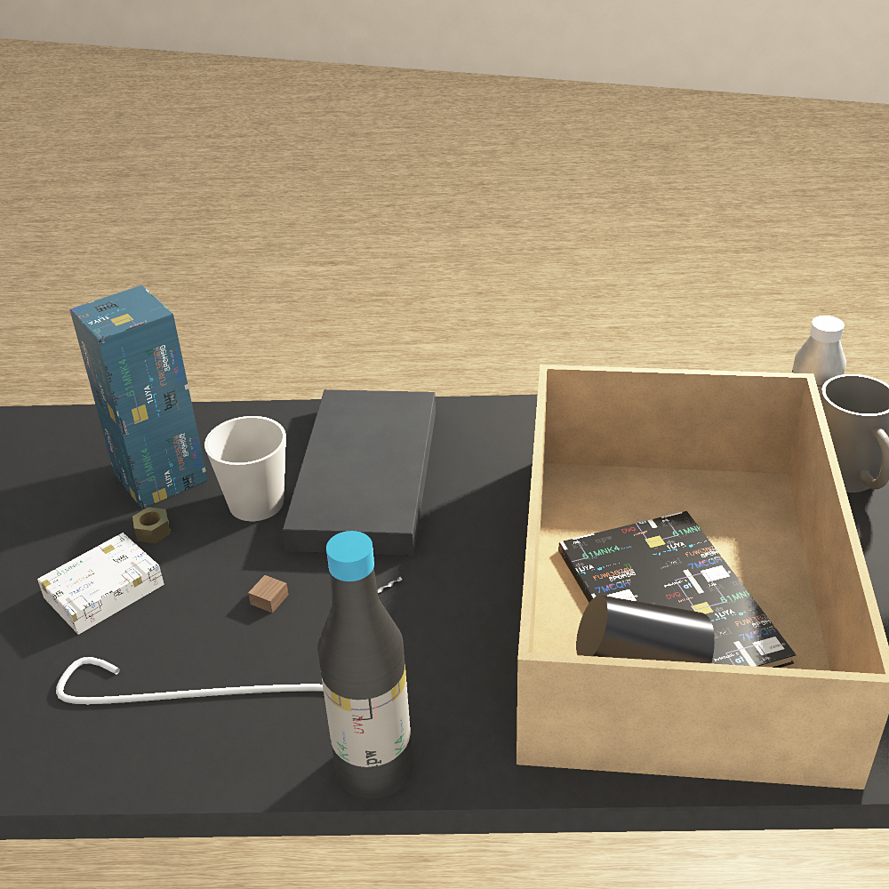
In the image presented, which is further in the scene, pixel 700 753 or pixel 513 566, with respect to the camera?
pixel 513 566

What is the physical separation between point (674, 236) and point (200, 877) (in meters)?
2.12

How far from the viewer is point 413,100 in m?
3.89

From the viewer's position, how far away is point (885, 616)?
3.174 ft

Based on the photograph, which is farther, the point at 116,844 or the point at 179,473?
the point at 116,844

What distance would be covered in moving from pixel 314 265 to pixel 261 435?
190.9 cm

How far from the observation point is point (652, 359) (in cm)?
253.5

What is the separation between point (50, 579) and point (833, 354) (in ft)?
2.54

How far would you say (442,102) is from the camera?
3.87 metres

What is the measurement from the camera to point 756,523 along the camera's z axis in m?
1.06

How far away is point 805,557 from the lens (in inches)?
40.31

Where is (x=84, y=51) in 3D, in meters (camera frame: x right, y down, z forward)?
(-1.443, -1.578, 4.448)

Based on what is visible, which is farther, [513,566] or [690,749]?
[513,566]

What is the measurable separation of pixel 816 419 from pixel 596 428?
0.702 ft

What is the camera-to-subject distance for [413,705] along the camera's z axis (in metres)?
0.91

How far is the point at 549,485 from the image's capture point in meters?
1.12

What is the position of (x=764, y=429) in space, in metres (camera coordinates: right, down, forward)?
(0.315, -0.014, 1.093)

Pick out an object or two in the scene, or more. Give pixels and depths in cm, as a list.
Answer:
- cup (644, 632): 83.4 cm
